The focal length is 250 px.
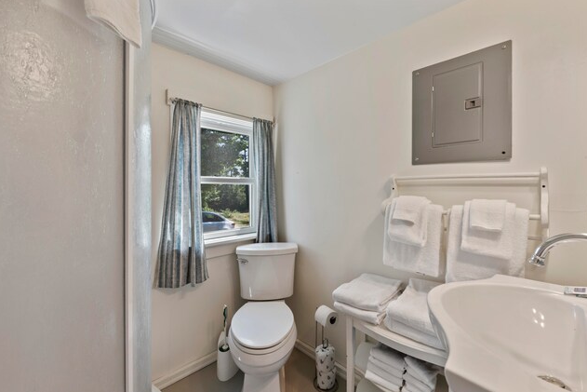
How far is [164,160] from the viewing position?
5.27 feet

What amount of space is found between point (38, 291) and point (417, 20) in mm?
1841

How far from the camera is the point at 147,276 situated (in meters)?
0.92

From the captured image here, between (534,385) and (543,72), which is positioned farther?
(543,72)

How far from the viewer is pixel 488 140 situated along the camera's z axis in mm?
1159

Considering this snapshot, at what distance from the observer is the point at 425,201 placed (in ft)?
4.10

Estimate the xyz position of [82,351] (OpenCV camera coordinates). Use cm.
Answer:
(-49, 36, 59)

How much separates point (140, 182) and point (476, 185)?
1.42 m

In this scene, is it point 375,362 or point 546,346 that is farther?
point 375,362

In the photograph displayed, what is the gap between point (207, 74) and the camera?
1797 mm

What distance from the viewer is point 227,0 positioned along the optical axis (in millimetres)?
1220

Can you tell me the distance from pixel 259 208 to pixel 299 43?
121cm

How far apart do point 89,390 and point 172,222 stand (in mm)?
1061

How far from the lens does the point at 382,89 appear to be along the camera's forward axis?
4.96ft

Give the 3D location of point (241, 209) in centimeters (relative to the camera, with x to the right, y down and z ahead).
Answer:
(-44, 12, 214)

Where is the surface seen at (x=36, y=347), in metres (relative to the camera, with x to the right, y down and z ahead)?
(-0.51, 0.30, 0.50)

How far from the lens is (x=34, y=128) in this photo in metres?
0.50

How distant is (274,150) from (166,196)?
0.97 m

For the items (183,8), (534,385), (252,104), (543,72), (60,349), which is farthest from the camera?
(252,104)

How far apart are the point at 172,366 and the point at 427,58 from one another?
2.41 metres

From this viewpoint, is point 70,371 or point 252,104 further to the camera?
point 252,104

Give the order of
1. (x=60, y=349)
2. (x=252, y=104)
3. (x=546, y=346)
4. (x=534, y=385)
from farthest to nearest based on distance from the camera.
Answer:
(x=252, y=104) > (x=546, y=346) > (x=60, y=349) > (x=534, y=385)

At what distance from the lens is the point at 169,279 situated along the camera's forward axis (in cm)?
157
